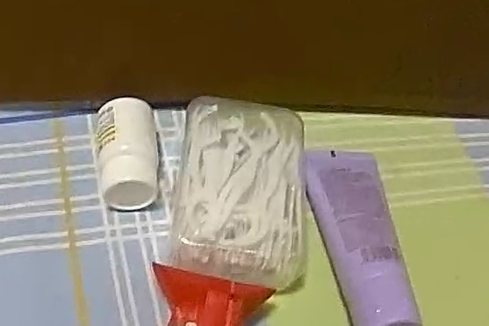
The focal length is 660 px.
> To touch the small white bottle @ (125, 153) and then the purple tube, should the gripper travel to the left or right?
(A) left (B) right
B
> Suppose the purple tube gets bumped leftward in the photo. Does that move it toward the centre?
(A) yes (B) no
A
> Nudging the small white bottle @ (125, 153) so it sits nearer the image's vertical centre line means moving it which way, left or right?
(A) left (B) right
B
